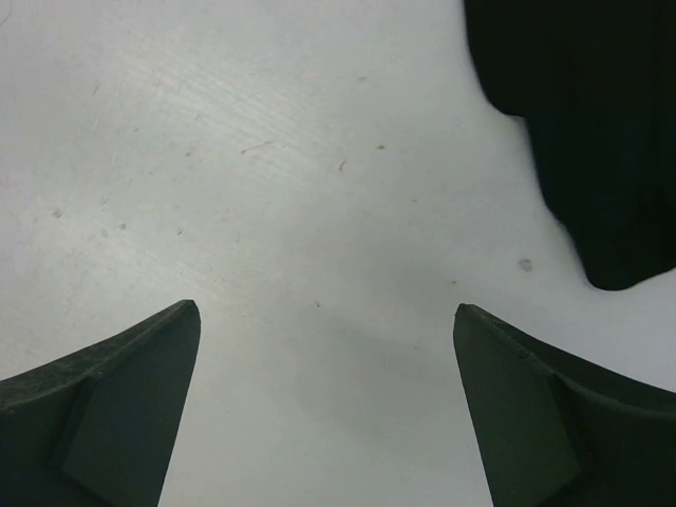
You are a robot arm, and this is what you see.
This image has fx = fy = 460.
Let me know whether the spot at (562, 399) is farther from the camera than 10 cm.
No.
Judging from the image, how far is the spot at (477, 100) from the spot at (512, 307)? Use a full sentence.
The direct distance between the spot at (477, 100) and the spot at (512, 307) works out to 14.6 cm.
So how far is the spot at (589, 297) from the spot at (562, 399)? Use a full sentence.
The direct distance between the spot at (589, 297) and the spot at (562, 399) works out to 28.8 cm.
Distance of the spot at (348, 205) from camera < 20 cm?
No.
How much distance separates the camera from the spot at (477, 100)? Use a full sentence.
The depth of the spot at (477, 100) is 30.7 cm.
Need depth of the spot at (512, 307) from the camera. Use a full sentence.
The spot at (512, 307) has a depth from the camera of 32.8 cm.
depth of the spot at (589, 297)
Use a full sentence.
The depth of the spot at (589, 297) is 32.9 cm.
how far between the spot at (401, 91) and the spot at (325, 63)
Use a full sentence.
The 3D distance between the spot at (401, 91) and the spot at (325, 63) comes to 5.3 cm.
